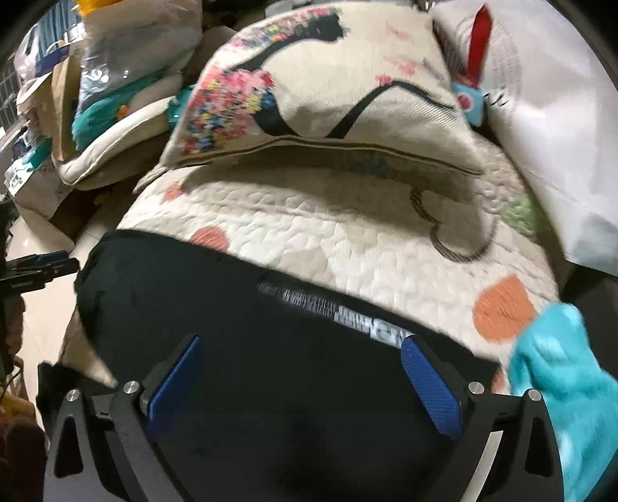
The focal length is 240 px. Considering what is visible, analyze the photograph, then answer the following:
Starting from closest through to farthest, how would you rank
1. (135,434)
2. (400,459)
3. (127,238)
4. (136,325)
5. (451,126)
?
(135,434) < (400,459) < (451,126) < (136,325) < (127,238)

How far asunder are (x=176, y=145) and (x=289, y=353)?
282 mm

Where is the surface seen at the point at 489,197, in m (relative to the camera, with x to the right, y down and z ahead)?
(0.240, -0.075, 0.250)

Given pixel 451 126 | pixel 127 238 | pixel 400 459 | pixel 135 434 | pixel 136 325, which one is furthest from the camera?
pixel 127 238

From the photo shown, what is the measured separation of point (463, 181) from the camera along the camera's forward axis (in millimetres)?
262

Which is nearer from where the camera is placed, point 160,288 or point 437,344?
point 437,344

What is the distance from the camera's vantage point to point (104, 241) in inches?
10.79

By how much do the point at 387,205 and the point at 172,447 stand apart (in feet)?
1.048

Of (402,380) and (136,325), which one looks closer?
(402,380)

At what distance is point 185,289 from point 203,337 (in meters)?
0.057

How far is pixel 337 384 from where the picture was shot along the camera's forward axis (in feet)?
0.526

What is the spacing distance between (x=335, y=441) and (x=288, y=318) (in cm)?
10.6

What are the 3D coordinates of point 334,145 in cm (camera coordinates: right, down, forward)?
(2.5, -10.3, 21.7)

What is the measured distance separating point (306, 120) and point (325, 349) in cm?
19.9

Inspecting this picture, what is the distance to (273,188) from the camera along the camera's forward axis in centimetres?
27.8

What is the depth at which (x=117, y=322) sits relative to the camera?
193 millimetres

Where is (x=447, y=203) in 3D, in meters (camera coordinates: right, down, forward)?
(0.165, -0.059, 0.250)

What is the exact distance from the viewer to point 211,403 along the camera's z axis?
0.494 ft

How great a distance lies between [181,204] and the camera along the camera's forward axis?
0.960 feet

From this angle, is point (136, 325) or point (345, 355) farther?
point (136, 325)

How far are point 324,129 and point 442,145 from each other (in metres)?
0.106

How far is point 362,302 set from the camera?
0.191m

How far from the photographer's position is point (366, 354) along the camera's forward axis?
0.169m
